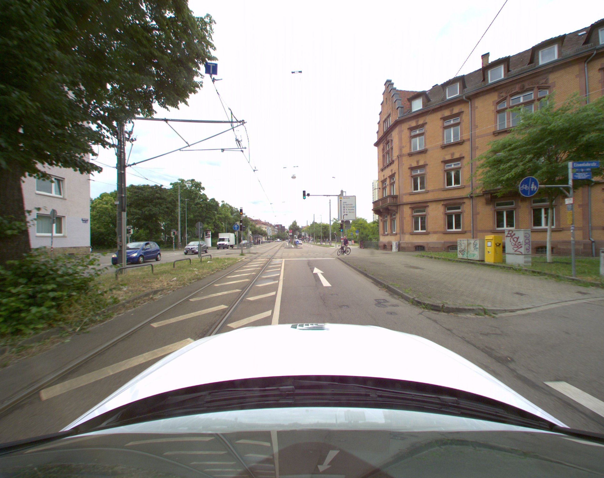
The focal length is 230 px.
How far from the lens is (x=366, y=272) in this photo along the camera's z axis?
30.3 feet

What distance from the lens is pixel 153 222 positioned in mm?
38633

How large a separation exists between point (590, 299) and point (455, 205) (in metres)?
15.8

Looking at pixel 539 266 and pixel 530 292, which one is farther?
pixel 539 266

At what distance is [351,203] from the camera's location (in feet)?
73.5

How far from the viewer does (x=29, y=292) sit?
142 inches

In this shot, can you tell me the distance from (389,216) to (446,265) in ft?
48.5

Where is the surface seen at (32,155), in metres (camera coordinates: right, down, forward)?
(-4.39, -1.30, 3.62)

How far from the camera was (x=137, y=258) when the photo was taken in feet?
51.0

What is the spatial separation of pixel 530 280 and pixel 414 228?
55.5 ft

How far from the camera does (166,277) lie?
8.14 m

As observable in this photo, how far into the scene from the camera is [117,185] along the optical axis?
9971mm

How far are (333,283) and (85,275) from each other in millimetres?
6110

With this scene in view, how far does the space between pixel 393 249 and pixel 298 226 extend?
128 ft

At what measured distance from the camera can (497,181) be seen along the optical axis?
35.2 feet

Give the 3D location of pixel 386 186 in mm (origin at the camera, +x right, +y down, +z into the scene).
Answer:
(8961, -5656, 25200)

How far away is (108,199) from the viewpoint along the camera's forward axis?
4006 centimetres

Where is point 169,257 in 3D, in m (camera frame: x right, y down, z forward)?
(-12.67, 1.84, 20.86)

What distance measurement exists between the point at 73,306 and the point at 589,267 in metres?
14.3

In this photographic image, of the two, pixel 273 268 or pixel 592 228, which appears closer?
pixel 273 268

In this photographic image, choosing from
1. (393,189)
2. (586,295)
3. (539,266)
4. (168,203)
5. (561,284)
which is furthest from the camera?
(168,203)

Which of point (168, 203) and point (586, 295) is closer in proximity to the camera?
point (586, 295)

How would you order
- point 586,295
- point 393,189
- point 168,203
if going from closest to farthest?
point 586,295
point 393,189
point 168,203
